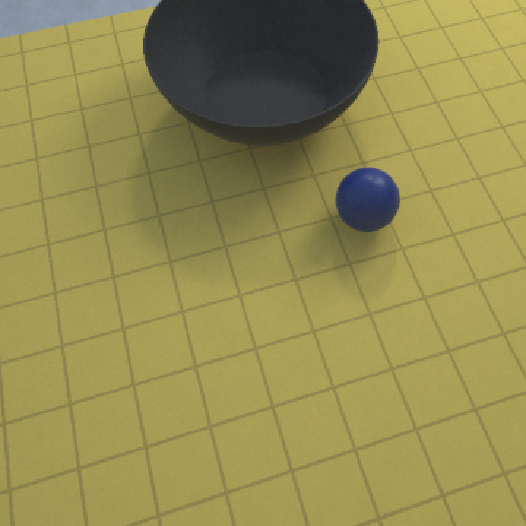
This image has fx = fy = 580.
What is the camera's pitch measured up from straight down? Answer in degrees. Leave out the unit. 28
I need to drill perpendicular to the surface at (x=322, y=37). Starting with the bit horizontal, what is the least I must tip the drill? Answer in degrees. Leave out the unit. 37
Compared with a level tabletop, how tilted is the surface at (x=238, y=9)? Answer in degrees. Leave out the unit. 58
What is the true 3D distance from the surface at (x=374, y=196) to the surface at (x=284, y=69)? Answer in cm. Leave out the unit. 15
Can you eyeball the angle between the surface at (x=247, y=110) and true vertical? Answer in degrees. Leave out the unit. 90
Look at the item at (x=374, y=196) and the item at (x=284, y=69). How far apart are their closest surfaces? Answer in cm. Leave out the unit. 3
